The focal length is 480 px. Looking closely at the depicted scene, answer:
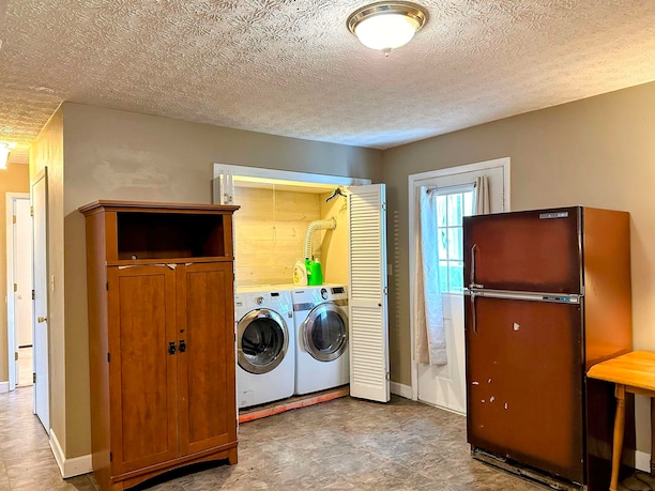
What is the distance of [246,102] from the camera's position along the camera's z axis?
3.19m

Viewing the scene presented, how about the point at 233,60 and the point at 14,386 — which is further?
the point at 14,386

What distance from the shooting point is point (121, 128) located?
3.36 meters

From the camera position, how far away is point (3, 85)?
2763 mm

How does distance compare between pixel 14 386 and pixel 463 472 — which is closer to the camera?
pixel 463 472

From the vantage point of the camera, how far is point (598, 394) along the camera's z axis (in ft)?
8.84

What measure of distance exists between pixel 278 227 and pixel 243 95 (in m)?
2.17

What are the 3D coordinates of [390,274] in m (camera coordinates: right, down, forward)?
(0.61, 0.28, 4.65)

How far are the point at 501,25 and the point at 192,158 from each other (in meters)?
2.40

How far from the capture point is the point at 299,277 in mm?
4880

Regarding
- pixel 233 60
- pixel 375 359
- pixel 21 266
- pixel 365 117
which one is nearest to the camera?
pixel 233 60

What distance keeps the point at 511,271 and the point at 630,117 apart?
4.02 feet

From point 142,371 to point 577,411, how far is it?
2.50 metres

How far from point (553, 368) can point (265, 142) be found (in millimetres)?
2726

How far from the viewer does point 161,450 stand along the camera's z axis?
2.93m

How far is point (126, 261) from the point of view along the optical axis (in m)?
2.84

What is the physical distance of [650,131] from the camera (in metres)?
2.91

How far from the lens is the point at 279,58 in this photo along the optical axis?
244cm

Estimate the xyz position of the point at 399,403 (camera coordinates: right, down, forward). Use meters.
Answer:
(0.65, 1.43, 4.35)

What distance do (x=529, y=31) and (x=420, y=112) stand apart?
4.29ft

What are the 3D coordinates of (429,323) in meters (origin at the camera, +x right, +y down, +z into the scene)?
(0.88, 0.67, 4.11)

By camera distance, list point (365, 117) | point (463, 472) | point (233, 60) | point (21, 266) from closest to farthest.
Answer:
point (233, 60) < point (463, 472) < point (365, 117) < point (21, 266)
